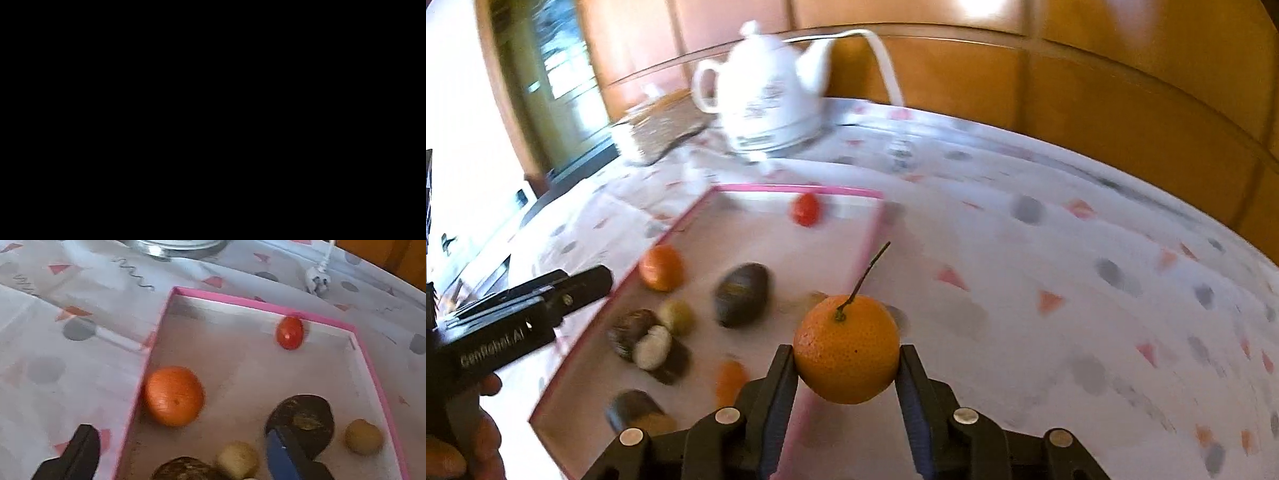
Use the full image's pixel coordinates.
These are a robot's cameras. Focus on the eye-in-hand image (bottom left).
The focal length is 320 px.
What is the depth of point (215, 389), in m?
0.239
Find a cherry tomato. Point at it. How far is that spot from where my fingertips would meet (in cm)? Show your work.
Where the fingertips would meet: pixel (181, 427), depth ≈ 13.1 cm
Cherry tomato: pixel (289, 331), depth ≈ 27.2 cm
Ahead = object depth - fingertip depth = 27.2 - 13.1 = 14.1 cm
Right of the fingertips ≈ 9.6 cm
Down from the fingertips ≈ -4.7 cm
Straight-line distance = sqrt(ahead^2 + right^2 + down^2) = sqrt(14.1^2 + 9.6^2 + (-4.7)^2) = 17.7 cm
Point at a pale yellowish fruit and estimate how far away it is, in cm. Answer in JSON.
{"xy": [239, 460], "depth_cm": 17.3}
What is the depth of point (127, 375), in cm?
24.1
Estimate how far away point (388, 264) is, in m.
0.438
